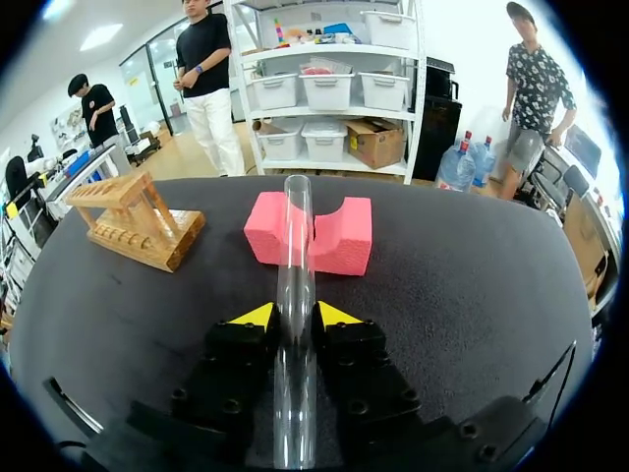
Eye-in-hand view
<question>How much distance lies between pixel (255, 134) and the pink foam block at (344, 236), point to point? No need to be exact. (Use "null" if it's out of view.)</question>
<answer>146 centimetres</answer>
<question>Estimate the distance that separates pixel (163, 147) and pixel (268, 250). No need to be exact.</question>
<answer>408 centimetres</answer>
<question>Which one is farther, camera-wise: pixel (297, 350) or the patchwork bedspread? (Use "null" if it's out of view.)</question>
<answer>null</answer>
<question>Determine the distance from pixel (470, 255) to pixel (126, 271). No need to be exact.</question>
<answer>34 centimetres</answer>
